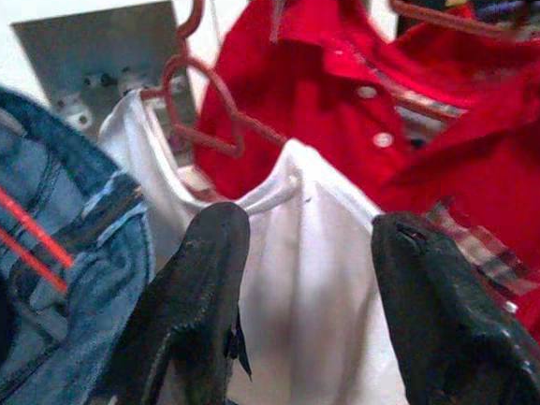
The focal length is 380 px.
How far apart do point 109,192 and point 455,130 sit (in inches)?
9.49

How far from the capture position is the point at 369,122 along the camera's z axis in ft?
1.01

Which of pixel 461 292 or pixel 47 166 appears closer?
pixel 461 292

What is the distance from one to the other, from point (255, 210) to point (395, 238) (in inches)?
7.33

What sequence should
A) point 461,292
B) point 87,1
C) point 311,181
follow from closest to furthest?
point 461,292, point 311,181, point 87,1

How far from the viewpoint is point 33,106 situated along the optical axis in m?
0.23

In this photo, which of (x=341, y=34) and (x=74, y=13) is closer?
(x=341, y=34)

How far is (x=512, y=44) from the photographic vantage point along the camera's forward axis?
1.067ft

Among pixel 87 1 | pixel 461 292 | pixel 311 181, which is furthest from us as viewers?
pixel 87 1

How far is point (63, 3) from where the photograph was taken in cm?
58.2

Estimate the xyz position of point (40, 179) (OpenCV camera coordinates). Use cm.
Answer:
(-14.9, -1.5, 25.1)

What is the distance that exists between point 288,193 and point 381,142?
10.9 centimetres

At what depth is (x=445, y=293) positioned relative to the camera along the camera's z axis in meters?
0.07

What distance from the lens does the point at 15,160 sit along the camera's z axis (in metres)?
0.25

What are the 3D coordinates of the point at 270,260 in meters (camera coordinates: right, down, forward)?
(0.000, 0.045, 0.295)

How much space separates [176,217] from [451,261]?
0.902 ft

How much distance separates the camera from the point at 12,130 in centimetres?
24.1

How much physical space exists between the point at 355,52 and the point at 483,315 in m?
0.27

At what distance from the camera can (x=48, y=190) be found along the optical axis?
0.818 feet

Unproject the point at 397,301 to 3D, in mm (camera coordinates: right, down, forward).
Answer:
(28, 22, 84)

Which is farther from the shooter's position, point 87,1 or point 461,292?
point 87,1

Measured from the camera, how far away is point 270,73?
1.093ft

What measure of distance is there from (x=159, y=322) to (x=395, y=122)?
10.80 inches
